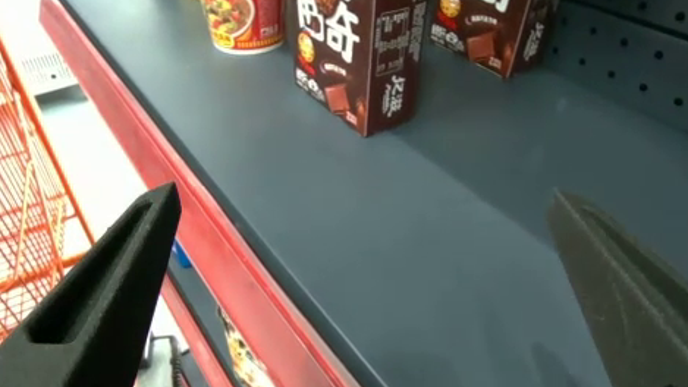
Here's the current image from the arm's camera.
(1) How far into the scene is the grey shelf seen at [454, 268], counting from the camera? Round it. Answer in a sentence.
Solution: Its depth is about 25 cm.
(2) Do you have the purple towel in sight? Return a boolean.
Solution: False
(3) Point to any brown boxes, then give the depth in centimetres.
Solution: [357, 25], 29 cm
